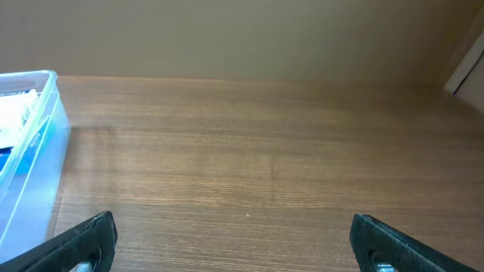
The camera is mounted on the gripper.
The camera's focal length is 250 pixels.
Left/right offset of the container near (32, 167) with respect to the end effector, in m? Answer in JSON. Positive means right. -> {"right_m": -0.218}
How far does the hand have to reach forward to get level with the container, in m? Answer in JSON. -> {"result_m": 0.144}
